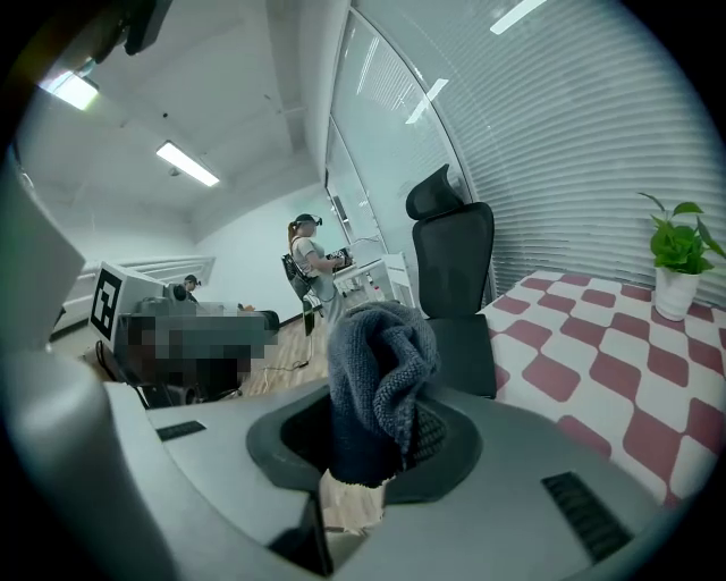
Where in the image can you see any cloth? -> [381, 380]
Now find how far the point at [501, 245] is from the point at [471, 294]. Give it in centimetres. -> 23.9
